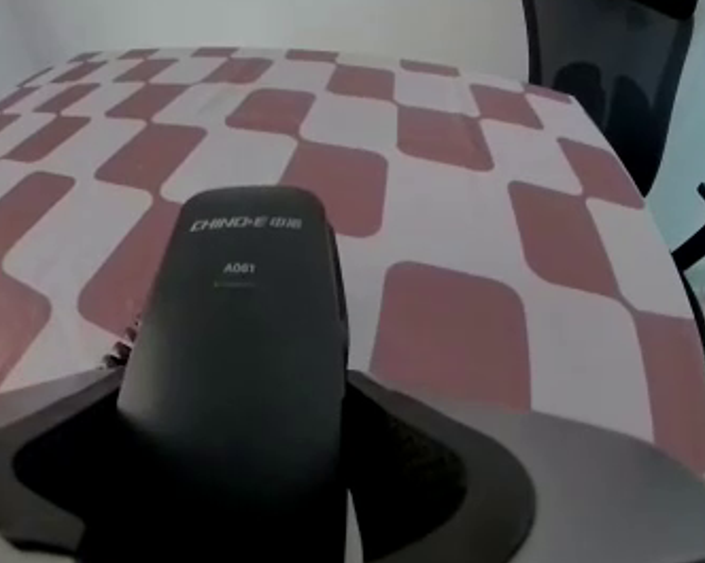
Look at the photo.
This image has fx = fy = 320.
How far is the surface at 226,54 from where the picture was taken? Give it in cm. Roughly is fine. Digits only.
32
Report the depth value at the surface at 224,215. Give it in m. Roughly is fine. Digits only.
0.11
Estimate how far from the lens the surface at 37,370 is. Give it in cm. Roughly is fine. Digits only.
10
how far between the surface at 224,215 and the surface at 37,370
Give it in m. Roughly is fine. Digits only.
0.11
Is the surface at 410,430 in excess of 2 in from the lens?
Yep
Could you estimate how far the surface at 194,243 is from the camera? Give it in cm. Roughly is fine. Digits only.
10
